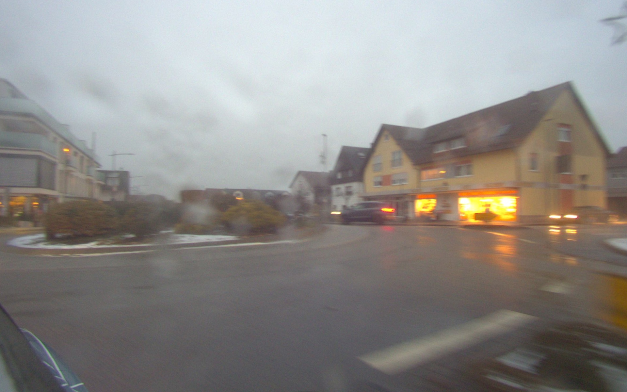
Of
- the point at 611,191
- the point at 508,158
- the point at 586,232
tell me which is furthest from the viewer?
the point at 611,191

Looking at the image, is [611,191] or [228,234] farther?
[611,191]

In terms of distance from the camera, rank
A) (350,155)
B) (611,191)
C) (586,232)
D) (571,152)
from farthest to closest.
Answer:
1. (350,155)
2. (611,191)
3. (571,152)
4. (586,232)

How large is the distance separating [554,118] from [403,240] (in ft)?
82.4

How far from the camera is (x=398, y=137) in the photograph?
41.3 m

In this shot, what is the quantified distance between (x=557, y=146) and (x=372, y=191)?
22.0 meters

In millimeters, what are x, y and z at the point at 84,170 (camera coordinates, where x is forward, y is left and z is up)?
(47583, 32696, 3461)

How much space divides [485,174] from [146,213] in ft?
92.7

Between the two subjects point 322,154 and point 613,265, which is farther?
point 322,154

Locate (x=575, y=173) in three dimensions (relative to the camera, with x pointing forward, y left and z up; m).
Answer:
(29.05, -23.78, 1.86)

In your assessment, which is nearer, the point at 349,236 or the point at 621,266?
the point at 621,266

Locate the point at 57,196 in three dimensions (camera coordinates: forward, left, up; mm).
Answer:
(32357, 24973, -128)

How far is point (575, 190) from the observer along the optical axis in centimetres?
2900

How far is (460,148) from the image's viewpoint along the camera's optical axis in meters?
32.3

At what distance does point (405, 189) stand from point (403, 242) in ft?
96.0

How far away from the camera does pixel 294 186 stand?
7177 centimetres

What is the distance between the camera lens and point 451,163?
32.8 m

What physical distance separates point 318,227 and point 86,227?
30.6ft

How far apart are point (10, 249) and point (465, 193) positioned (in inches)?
1269

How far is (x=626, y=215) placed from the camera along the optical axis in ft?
116

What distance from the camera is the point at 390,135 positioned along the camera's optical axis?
4247cm

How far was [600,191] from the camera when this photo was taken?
30.4 m

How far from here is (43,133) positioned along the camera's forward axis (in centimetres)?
3203
